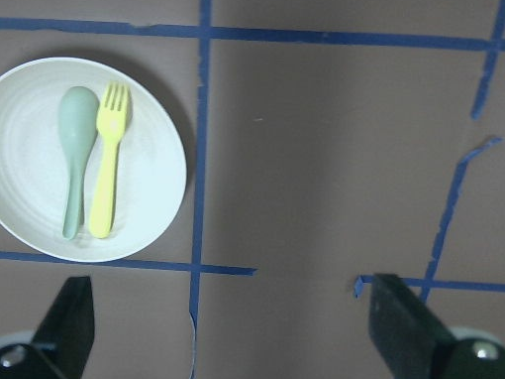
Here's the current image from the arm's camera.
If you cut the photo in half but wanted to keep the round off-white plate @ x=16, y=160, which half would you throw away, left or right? right
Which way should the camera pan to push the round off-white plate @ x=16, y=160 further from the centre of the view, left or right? right
